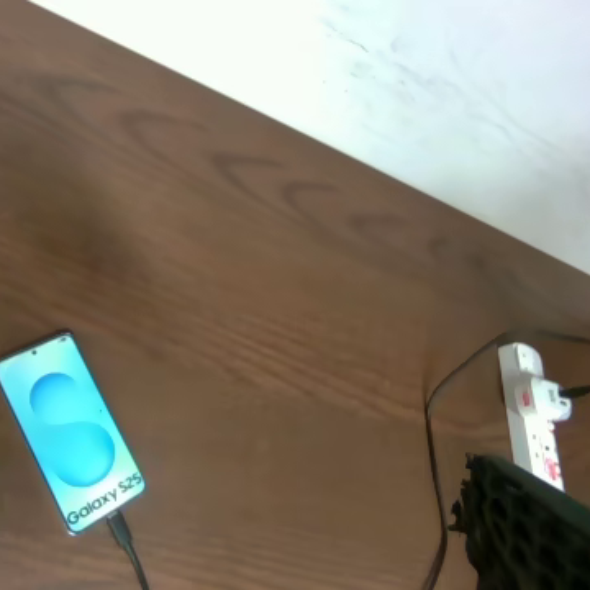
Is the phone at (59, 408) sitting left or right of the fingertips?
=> left
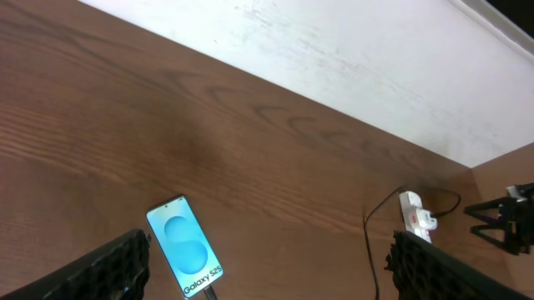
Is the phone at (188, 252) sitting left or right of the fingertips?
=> left
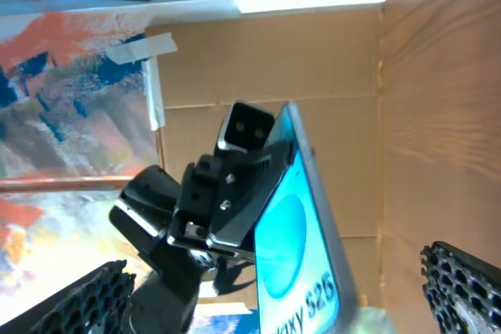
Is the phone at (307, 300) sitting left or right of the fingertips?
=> right
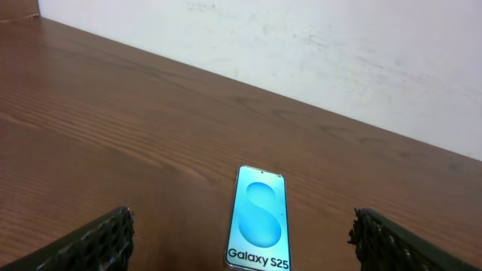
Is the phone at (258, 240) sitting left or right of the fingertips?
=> right
